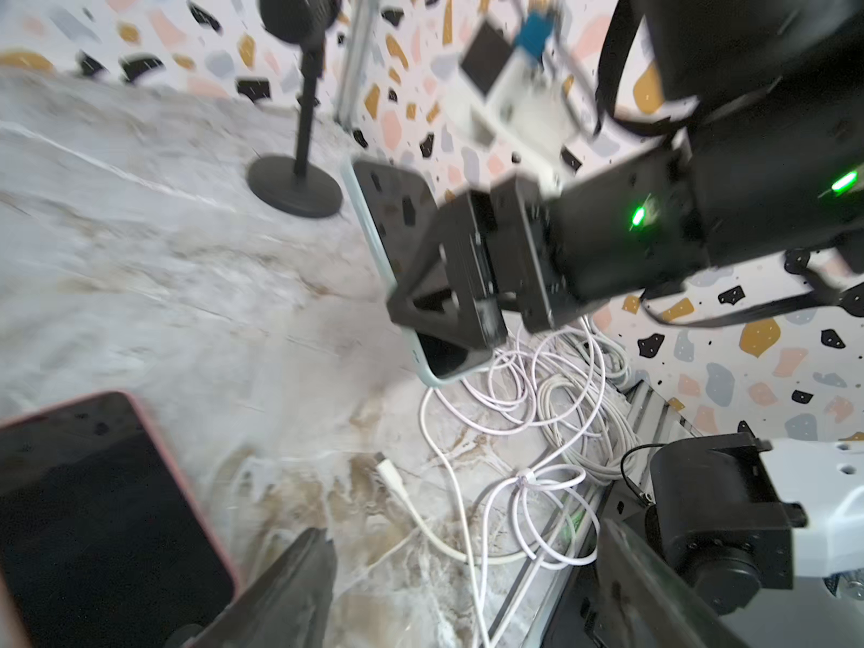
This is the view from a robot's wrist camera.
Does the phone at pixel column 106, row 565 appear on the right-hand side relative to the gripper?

nope

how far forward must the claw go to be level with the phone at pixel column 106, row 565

0.048 m

